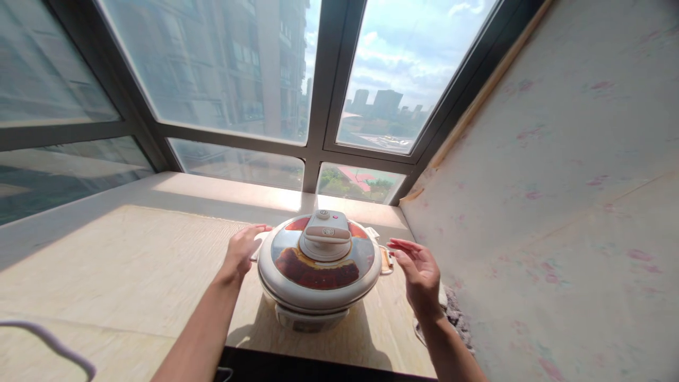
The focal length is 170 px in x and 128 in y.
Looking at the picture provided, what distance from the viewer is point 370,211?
864mm

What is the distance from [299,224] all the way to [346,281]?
182 mm

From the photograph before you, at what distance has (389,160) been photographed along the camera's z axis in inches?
30.75

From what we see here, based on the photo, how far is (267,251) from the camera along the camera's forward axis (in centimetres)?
31.9

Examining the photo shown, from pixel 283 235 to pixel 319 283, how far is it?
14.2 centimetres

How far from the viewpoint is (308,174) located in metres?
0.87

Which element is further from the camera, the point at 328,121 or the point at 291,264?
the point at 328,121

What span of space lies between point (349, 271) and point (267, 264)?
14.9cm

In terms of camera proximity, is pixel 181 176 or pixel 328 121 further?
pixel 181 176

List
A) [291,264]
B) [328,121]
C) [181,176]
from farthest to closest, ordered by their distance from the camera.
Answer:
[181,176], [328,121], [291,264]

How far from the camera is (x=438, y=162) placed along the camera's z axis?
2.162 feet

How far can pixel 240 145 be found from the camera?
4.773 ft

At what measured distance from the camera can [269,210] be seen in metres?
0.72

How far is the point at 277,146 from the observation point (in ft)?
2.81

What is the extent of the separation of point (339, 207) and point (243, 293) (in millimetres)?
554

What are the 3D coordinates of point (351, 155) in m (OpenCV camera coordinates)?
(0.072, -0.229, 0.779)

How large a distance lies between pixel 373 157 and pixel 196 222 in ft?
2.68

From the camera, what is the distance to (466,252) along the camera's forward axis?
0.46 metres

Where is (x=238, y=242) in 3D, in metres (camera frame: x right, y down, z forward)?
(-0.195, 0.135, 0.329)

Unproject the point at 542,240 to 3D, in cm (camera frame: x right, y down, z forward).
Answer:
(38.6, 12.1, 31.0)

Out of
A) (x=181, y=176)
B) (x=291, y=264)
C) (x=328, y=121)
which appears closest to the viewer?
(x=291, y=264)

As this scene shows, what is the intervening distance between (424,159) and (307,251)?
723mm
